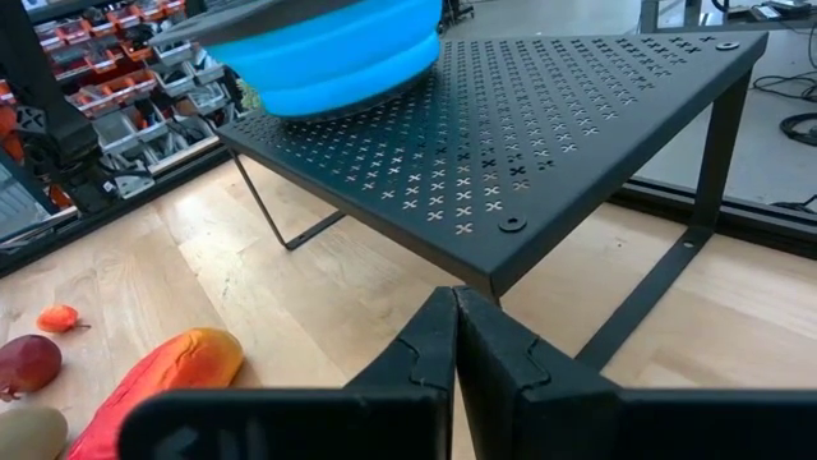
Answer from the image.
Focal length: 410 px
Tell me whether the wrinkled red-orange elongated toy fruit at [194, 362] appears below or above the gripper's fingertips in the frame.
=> Below
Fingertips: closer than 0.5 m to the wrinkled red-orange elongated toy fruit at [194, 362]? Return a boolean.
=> True
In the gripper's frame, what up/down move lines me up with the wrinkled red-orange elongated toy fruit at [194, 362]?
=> 0.117 m down
